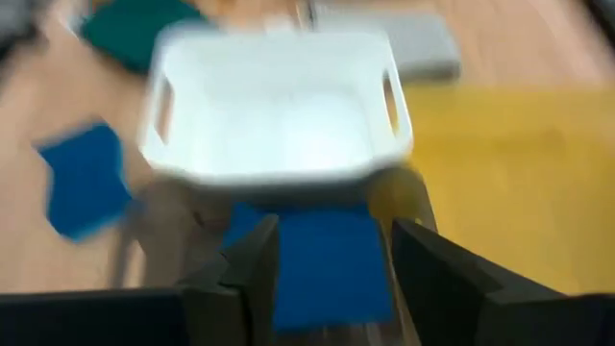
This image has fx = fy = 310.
The camera is separated from pixel (343,104) by 0.33 meters.
Of pixel (531,20) and pixel (35,74), the lower depth value goes to pixel (35,74).
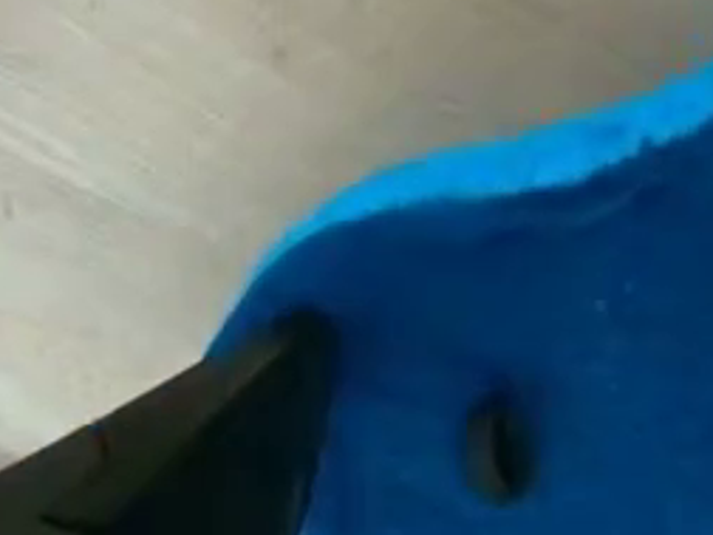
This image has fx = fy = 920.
The camera is separated from pixel (253,60) by 0.11 meters.
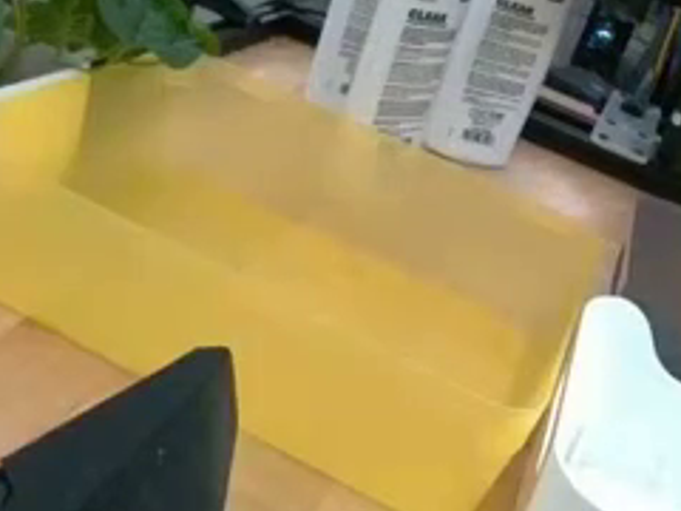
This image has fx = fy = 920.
The camera is separated from pixel (180,322) by 0.35 meters.
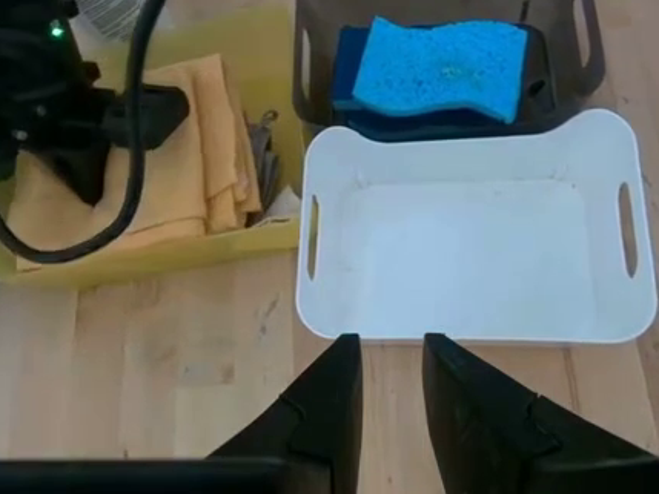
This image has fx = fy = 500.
The camera is separated from pixel (543,372) by 0.32 meters.
